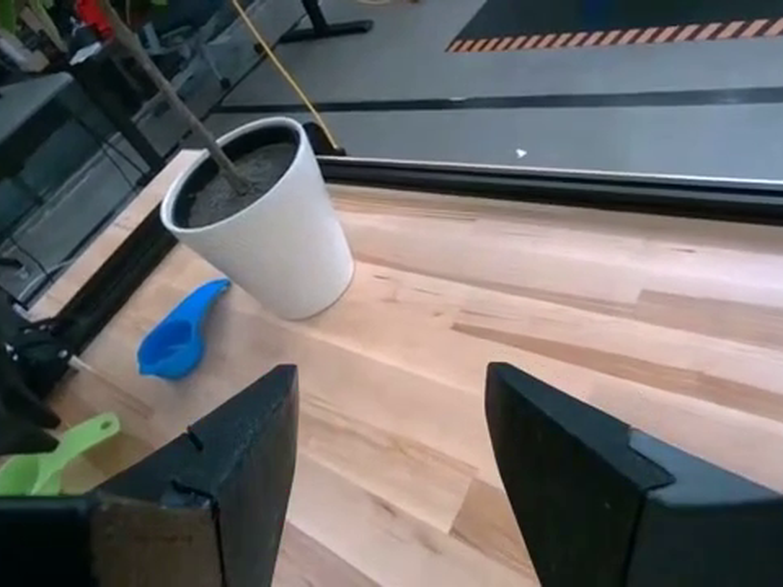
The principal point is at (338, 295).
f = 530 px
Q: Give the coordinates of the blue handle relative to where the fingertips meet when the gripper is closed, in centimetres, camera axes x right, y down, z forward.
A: (-17.9, 2.8, 40.4)
